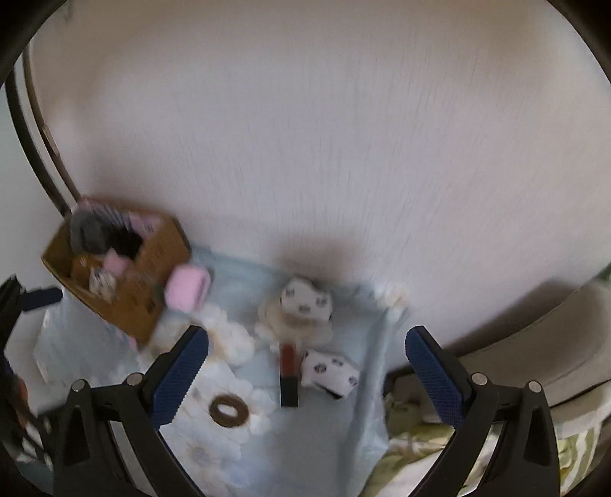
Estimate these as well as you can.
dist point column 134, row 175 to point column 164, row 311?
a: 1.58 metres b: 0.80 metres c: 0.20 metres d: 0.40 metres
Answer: c
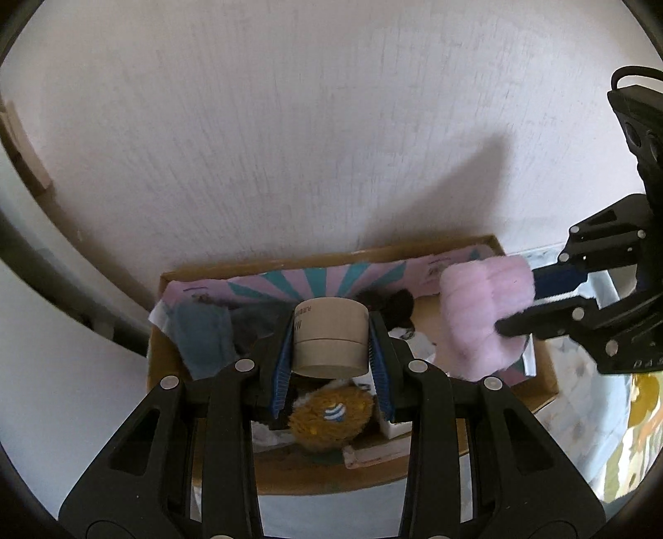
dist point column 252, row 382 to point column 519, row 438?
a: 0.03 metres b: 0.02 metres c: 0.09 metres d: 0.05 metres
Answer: c
